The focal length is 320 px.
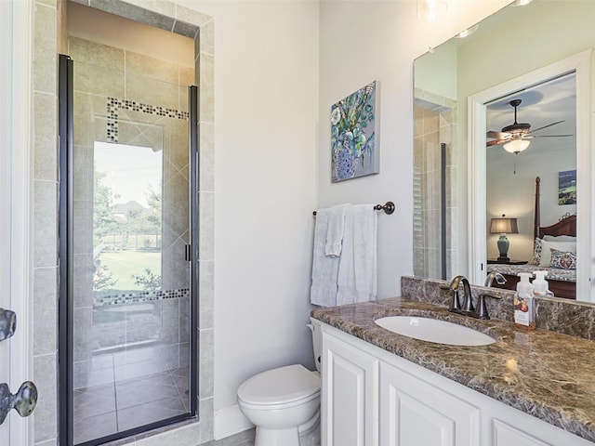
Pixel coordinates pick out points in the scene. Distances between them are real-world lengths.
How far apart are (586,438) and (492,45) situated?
1309mm

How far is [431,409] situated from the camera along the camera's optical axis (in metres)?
0.84

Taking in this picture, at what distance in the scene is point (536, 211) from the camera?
110 cm

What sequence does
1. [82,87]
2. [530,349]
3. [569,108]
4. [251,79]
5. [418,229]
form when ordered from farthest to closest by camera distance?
[82,87] → [251,79] → [418,229] → [569,108] → [530,349]

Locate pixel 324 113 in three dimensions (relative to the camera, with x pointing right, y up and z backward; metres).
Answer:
(0.19, 0.74, -2.19)

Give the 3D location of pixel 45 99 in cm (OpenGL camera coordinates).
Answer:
(-110, 54, -141)

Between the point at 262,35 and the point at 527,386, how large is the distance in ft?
7.01

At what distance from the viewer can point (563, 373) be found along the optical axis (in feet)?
2.37

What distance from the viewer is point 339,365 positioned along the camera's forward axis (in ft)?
3.87

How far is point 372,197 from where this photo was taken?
5.88 ft

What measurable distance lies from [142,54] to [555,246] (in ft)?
9.93

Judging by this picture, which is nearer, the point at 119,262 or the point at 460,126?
the point at 460,126

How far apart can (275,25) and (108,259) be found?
6.82 ft

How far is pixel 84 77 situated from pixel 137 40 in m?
0.52

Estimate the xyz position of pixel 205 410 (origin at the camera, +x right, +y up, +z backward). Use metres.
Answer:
(-0.50, -1.03, -1.77)

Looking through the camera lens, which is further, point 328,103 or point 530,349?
point 328,103

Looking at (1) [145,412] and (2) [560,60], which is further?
(1) [145,412]

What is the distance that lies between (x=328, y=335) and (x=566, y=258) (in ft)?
2.76

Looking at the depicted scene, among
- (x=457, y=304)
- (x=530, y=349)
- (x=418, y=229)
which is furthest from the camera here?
(x=418, y=229)

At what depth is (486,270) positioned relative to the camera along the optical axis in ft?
4.20

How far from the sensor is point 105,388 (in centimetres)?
238

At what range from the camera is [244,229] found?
193 centimetres

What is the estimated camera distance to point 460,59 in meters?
1.38
